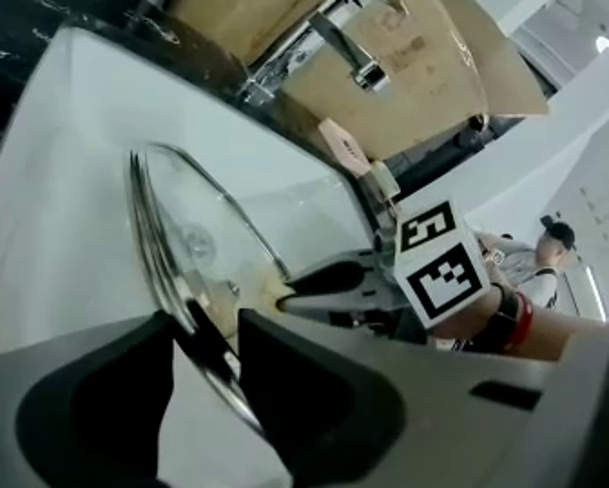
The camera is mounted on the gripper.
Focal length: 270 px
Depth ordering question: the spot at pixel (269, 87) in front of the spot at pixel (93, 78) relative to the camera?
Nope.
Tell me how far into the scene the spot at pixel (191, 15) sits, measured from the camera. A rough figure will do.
About 28 cm.
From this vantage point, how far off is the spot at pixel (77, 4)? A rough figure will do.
About 10 cm.
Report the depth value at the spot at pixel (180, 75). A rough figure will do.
About 19 cm.
